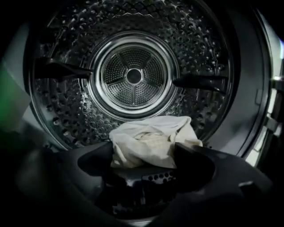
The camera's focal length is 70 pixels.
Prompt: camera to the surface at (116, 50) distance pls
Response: About 32.0 centimeters from the camera.

